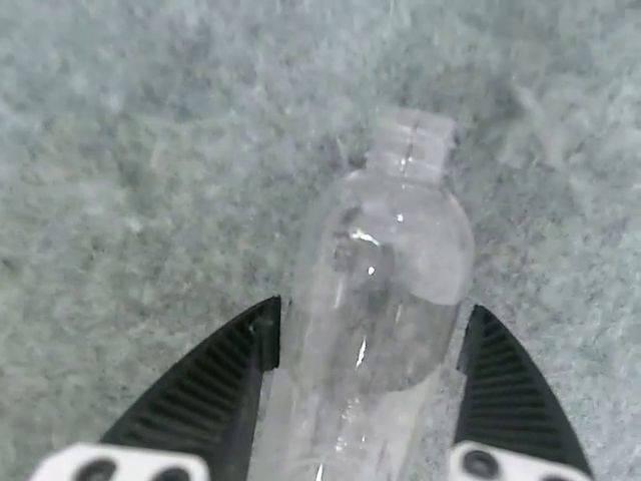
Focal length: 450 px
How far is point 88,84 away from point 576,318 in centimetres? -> 16 centimeters
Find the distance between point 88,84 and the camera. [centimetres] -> 11 centimeters
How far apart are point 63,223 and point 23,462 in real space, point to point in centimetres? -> 7 centimeters
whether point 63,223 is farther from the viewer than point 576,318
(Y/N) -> N
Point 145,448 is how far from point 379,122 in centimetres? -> 9 centimeters
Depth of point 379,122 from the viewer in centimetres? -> 12 centimeters
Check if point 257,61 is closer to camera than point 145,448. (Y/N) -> N
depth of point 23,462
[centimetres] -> 13 centimeters
